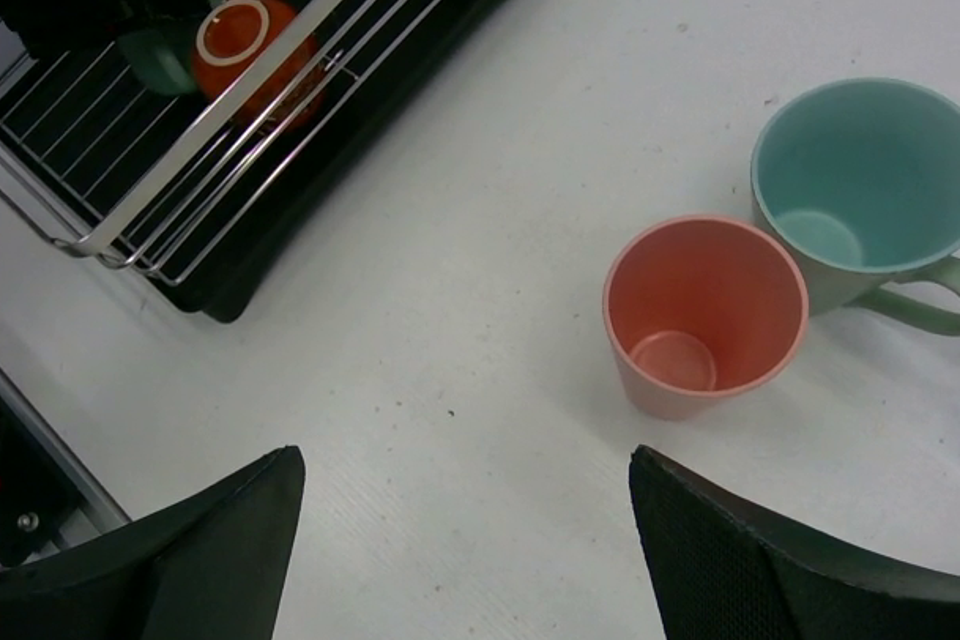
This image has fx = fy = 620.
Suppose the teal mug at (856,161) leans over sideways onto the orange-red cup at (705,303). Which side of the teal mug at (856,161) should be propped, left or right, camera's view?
left
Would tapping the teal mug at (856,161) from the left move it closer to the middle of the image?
no
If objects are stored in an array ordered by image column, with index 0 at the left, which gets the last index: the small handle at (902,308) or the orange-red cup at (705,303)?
the small handle
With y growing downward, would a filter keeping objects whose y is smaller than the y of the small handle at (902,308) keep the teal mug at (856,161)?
yes
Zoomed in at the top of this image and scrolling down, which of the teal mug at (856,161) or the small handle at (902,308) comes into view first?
the teal mug
